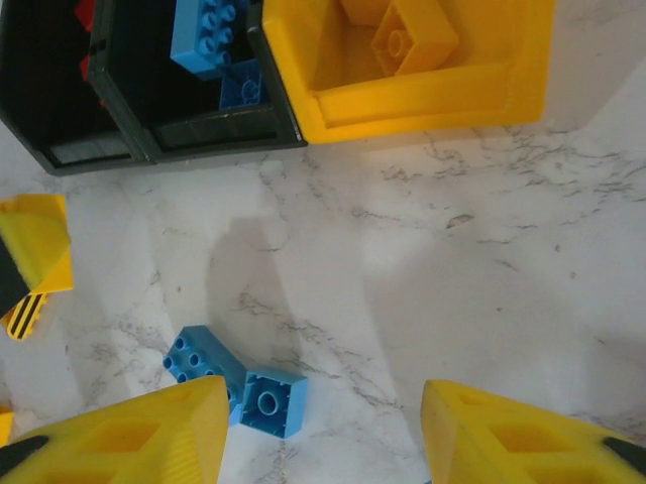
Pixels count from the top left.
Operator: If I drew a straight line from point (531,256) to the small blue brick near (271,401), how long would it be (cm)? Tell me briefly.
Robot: 16.3 centimetres or so.
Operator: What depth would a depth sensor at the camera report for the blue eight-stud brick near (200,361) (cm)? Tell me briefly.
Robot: Depth: 24.7 centimetres.
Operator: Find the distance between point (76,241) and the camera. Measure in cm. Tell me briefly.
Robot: Looks like 35.2 centimetres.
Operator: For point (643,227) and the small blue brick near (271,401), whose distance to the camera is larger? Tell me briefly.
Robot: It's the small blue brick near (271,401).
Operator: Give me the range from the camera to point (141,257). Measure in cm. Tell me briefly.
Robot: 31.4 centimetres, roughly.
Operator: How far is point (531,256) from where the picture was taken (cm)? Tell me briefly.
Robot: 19.8 centimetres.
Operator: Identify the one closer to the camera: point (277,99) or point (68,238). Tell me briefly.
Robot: I'd say point (68,238).
